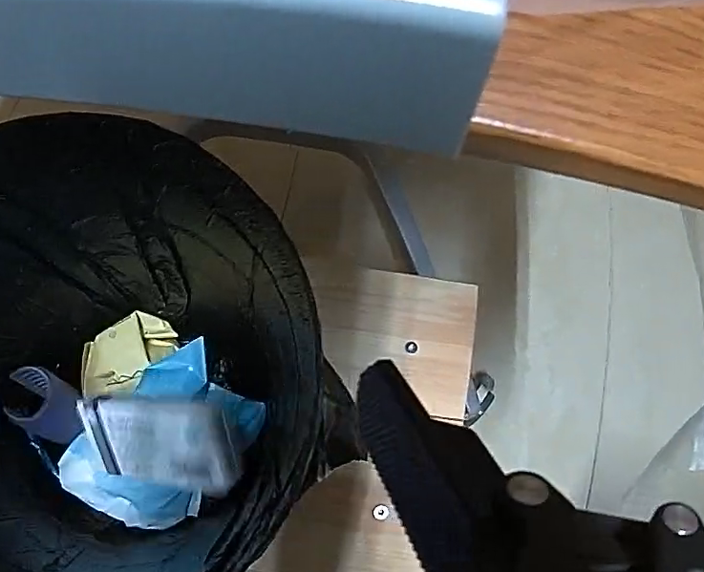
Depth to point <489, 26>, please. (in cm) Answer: It's about 7.5 cm away.
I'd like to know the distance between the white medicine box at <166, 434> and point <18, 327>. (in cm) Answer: Best guess: 12.1 cm.
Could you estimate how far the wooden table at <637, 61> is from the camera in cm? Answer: Roughly 10.3 cm.
